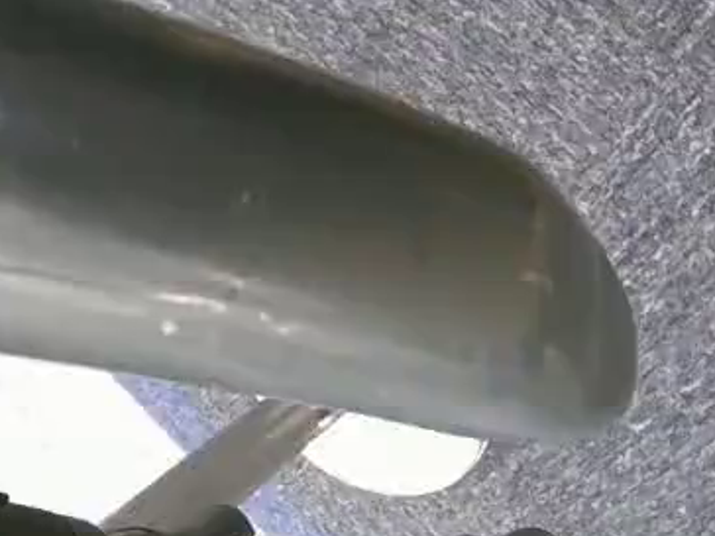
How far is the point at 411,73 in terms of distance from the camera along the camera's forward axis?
72.6cm

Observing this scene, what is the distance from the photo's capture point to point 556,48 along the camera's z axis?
65.1 cm

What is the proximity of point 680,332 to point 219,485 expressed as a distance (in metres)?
0.397

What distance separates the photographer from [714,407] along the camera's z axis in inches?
27.67

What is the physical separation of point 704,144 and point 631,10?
10.7 centimetres

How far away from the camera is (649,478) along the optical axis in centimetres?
76.8

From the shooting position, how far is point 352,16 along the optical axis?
2.403ft

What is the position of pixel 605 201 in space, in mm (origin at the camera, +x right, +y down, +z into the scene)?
(195, -51, 681)

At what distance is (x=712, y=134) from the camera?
0.614m

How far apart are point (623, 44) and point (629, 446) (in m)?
0.356

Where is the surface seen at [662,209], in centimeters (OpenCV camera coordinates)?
(23.3, -4.4, 65.8)

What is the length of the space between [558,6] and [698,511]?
1.489 ft

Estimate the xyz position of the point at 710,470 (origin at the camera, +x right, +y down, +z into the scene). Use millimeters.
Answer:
(306, 176, 729)

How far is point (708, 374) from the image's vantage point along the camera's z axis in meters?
0.694

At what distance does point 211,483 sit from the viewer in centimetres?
68.5

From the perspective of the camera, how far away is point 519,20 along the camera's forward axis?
65.8cm

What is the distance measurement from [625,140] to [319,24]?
27.9cm
